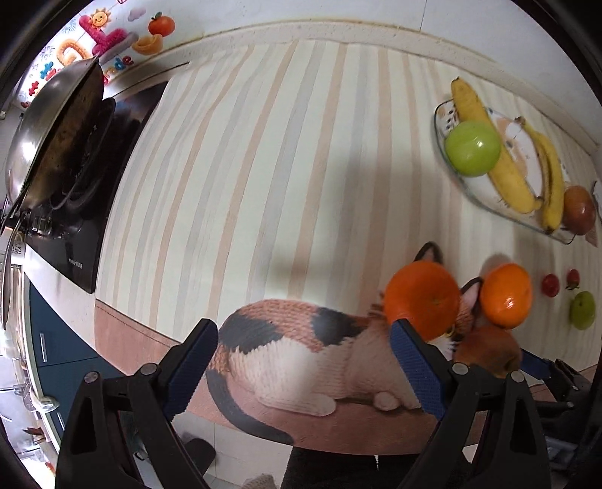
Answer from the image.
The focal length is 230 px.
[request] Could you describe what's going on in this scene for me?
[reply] A robot's dark grippers reach over a counter covered by a striped cloth with a picture of a cat on it. Various fruits are spread around the right side, some on a plate and some on the cloth. A pan sits on a black cooktop at the left, near a wall with colourful cartoon stickers.
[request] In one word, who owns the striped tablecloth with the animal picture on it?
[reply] Unknown
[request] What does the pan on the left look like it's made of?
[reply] It looks like it's made of metal.
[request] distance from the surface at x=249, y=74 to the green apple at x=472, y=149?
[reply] Approximately 12.2 inches
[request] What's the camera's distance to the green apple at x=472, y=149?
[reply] Approximately 5.9 inches
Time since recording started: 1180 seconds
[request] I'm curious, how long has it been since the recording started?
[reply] It has been 1180 seconds since the recording started.
